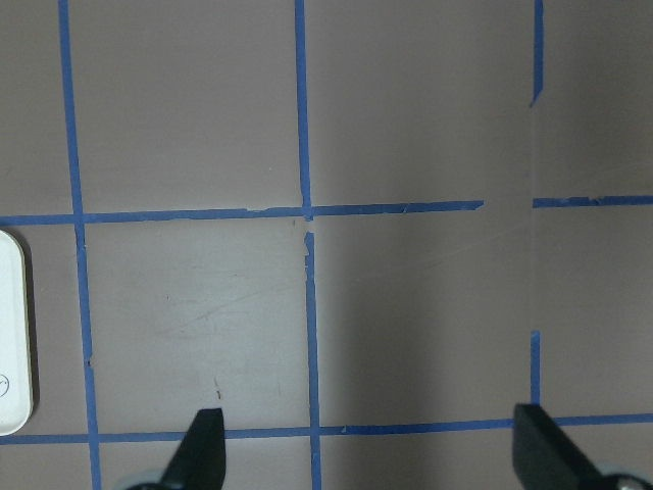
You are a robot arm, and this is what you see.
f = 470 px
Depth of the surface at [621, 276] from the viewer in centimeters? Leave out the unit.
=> 50.6
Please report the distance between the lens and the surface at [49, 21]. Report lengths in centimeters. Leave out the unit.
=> 47.8
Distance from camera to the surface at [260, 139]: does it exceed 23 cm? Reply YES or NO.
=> YES
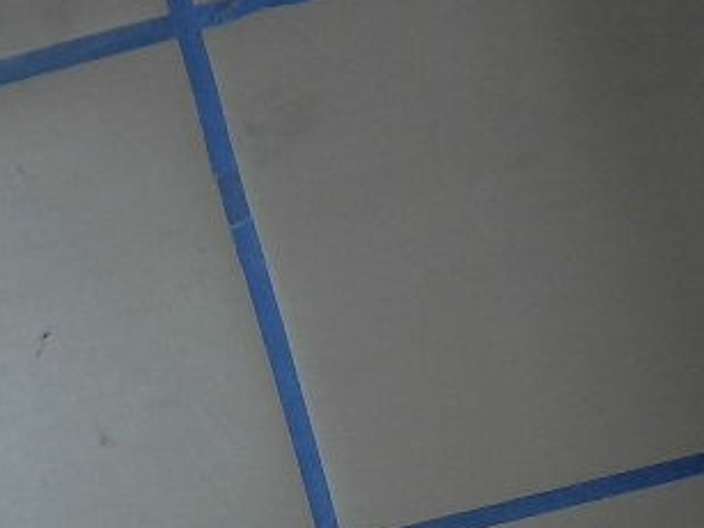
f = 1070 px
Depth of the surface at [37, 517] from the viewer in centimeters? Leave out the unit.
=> 46.7
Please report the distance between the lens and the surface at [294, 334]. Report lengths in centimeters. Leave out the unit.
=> 45.3
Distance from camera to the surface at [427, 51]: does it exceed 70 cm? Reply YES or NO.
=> NO
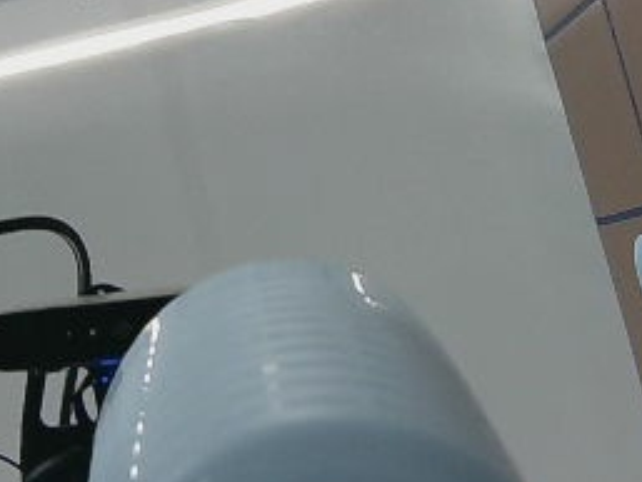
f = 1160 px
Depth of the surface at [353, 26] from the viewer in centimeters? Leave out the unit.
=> 267.4
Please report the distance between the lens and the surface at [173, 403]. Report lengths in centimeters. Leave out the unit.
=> 15.6
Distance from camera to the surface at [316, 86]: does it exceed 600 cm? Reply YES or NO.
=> NO
